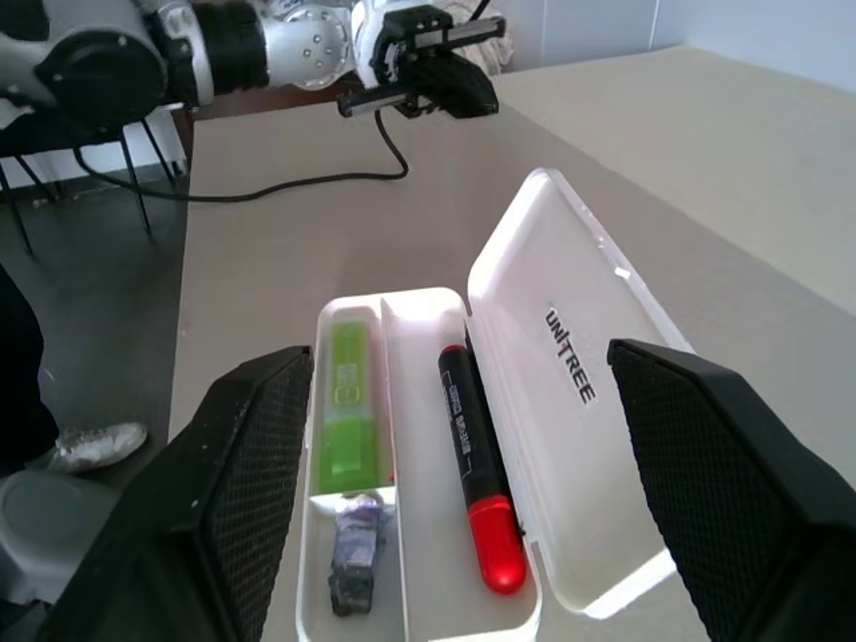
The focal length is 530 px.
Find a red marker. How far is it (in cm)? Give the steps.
Position in the image: (491, 520)
Edges: (460, 474), (501, 465)
Size in the image = √((501 - 460)² + (474 - 465)²) = 42 px
Physical size ≈ 1.8 cm
Depth = focal length × physical size / size in the image = 530 × 1.8 / 42 = 22.7 cm
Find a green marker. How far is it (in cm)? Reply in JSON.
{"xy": [349, 440], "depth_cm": 24.9}
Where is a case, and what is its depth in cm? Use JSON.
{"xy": [554, 288], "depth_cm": 24.5}
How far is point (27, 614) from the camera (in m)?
0.35
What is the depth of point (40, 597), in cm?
35.8
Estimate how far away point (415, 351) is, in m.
0.31
